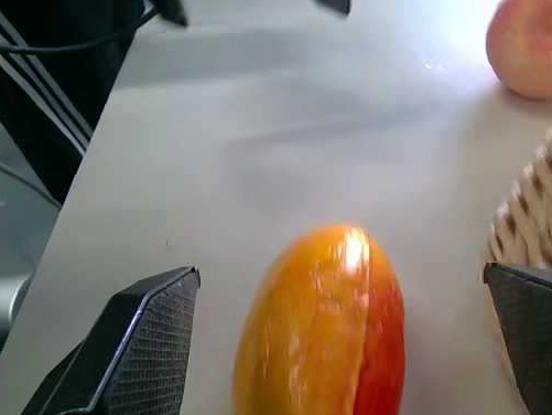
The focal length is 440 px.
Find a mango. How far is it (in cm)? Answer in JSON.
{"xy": [324, 374], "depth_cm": 11.5}
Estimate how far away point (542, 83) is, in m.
0.263
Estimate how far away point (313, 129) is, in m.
0.269
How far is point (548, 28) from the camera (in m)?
0.251
